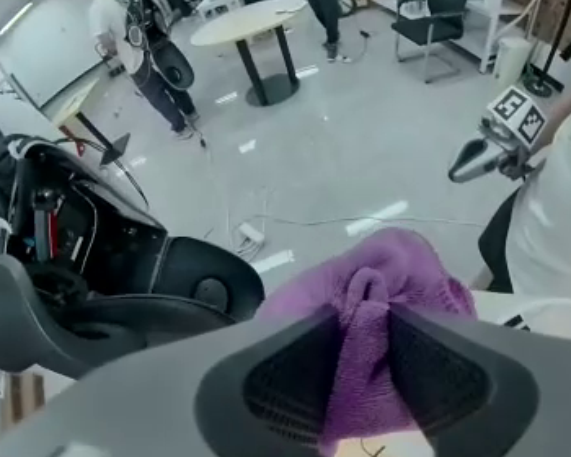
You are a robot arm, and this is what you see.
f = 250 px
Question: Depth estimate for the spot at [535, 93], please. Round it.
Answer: about 1.2 metres

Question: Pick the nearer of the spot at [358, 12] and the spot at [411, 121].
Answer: the spot at [411, 121]

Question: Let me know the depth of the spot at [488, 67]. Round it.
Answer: about 1.5 metres

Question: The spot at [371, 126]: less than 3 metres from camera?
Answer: yes

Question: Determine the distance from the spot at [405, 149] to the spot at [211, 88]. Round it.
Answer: about 2.3 metres

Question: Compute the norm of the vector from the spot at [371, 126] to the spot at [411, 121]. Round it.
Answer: about 0.3 metres

